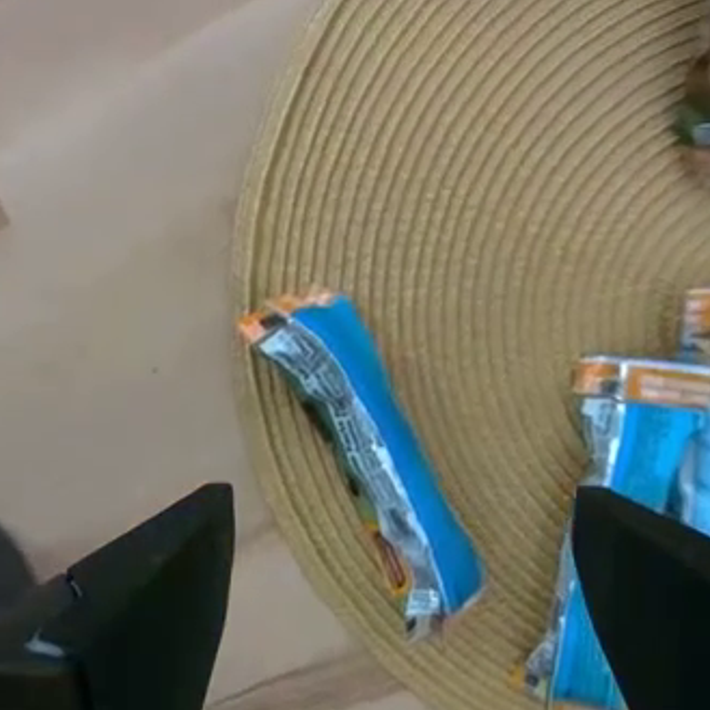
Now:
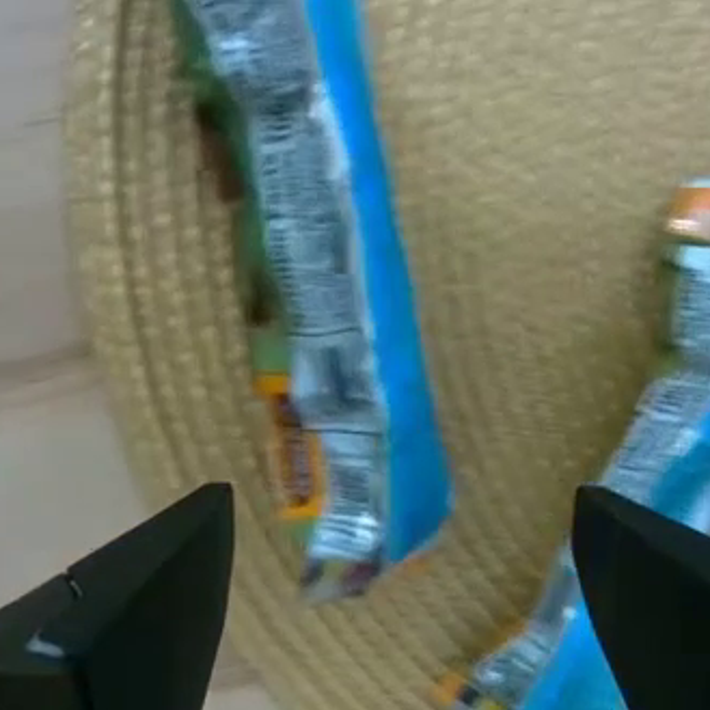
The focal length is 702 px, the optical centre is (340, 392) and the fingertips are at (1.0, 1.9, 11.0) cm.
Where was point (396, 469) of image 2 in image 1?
[438, 561]
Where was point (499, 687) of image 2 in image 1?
[539, 671]
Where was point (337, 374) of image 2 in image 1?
[397, 520]
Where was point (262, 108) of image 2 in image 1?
[331, 402]
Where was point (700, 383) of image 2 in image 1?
[600, 481]
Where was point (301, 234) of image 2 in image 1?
[363, 458]
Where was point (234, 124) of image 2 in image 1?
[320, 408]
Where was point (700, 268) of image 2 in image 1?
[591, 415]
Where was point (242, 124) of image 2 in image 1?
[324, 408]
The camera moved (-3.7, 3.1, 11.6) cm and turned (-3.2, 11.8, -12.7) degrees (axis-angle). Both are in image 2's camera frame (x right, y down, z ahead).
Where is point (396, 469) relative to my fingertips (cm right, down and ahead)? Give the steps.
Match in image 1: (438, 561)
Lens distortion: small
Without the rotation = (438, 561) rotated by (3.2, -11.8, 12.7) degrees = (259, 521)
Shift in x = 259 - 396 = -137 px
Pixels from centre = 259 - 340 = -81 px
Depth = (focal length · move right - pixels from centre · move ahead) / shift = (702 · (-3.7) - (-81) · 11.6) / (-137) = (-2597.4 - (-939.6)) / (-137) = -1657.8 / (-137) = 12.1 cm
Right of the camera = (x - centre x) · depth / focal length = (396 - 340) · 12.1 / 702 = 1.0 cm
Down from the camera = (y - centre y) · depth / focal length = (469 - 392) · 12.1 / 702 = 1.3 cm
Offset = (right, down, depth) - fingertips = (1.0, 1.3, 12.1) - (1.0, 1.9, 11.0) = (0.0, -0.6, 1.1) cm
Would the fingertips close on that exact spot? maybe
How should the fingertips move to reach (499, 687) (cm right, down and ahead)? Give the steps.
Match in image 1: (539, 671)
Lens distortion: small
Without the rotation = (539, 671) rotated by (3.2, -11.8, 12.7) degrees = (330, 639)
Shift in x = 330 - 499 = -169 px
Pixels from centre = 330 - 340 = -10 px
Depth = (focal length · move right - pixels from centre · move ahead) / shift = (702 · (-3.7) - (-10) · 11.6) / (-169) = (-2597.4 - (-116)) / (-169) = -2481.4 / (-169) = 14.7 cm
Right of the camera = (x - centre x) · depth / focal length = (499 - 340) · 14.7 / 702 = 3.3 cm
Down from the camera = (y - centre y) · depth / focal length = (687 - 392) · 14.7 / 702 = 6.2 cm
Offset = (right, down, depth) - fingertips = (3.3, 6.2, 14.7) - (1.0, 1.9, 11.0) = (2.3, 4.3, 3.7) cm
Would the fingertips close on that exact spot? no
